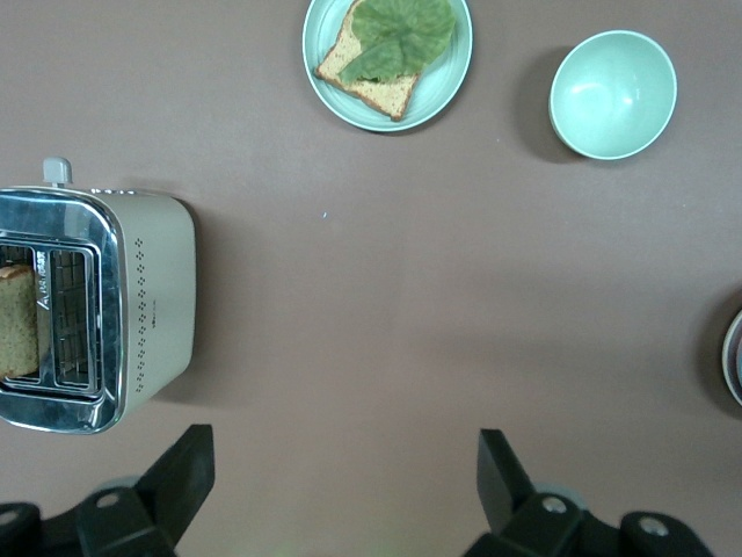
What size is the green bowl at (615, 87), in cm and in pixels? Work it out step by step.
Physical size ≈ 13.5 cm
Edge pixels: (613, 30), (613, 158)
Apparent size = 158 - 30 = 128 px
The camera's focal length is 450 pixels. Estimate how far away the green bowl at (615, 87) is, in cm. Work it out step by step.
Depth = focal length * physical size / apparent size = 450 * 13.5 / 128 = 47.5 cm
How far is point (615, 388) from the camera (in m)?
0.60
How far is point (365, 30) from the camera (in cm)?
51.4
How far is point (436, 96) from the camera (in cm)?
54.0
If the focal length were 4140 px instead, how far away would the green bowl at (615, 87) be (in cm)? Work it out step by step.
Depth = focal length * physical size / apparent size = 4140 * 13.5 / 128 = 436.6 cm
